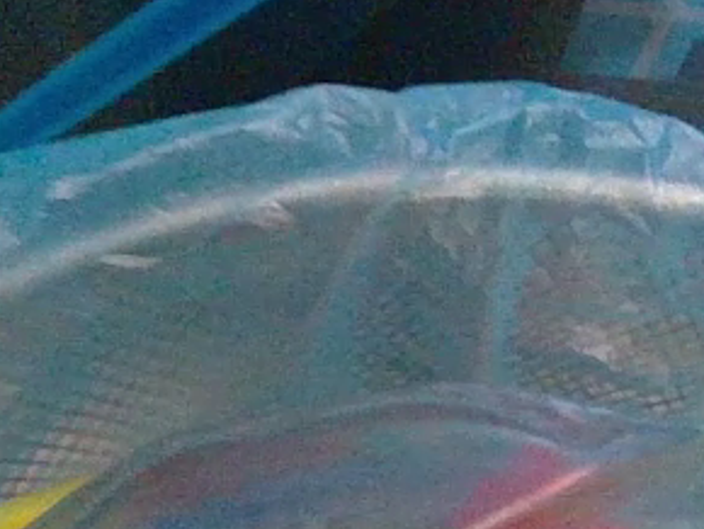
[request] From where this photo was taken, how far away is point (661, 404)? In cm, please. Answer in a sentence.
[reply] It's 15.2 centimeters away.
[request] Can you tell how far point (610, 149) is from the camera? In cm, please. Tell me briefly.
[reply] Depth: 12.8 centimeters.
[request] Estimate how far from the lens point (1, 428) is. In cm, please. Tell me briefly.
[reply] 12.2 centimeters from the camera.
[request] Which is at less depth: point (389, 287) or point (30, 270)? Answer in a sentence.
[reply] The nearer one is point (30, 270).
[request] How far is point (620, 348) from me, looking through this camera? In cm, please. Tell me briefly.
[reply] Depth: 14.7 centimeters.
[request] Tell me if point (593, 117) is beyond 8 centimeters from the camera. Answer yes or no.
[reply] yes
[request] Taking depth into account, what's the distance between point (620, 348) and point (1, 428)? In cm, please. Answer in a sentence.
[reply] That's roughly 8.9 centimeters.
